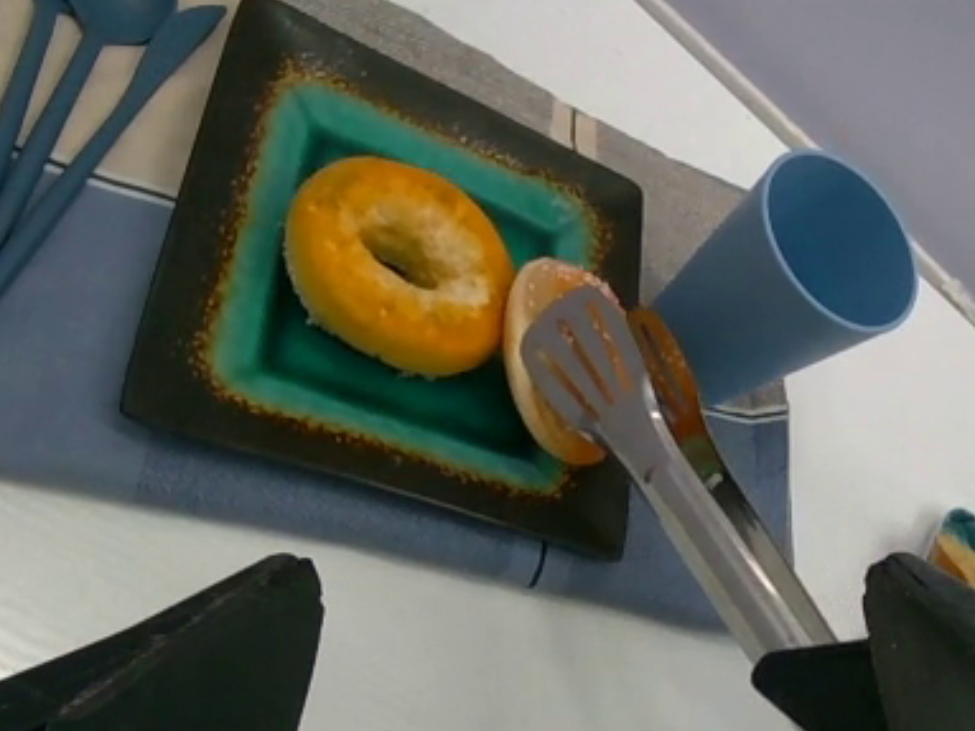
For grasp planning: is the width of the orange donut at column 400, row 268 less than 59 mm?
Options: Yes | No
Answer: No
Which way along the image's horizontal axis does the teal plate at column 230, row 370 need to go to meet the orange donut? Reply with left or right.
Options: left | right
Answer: right
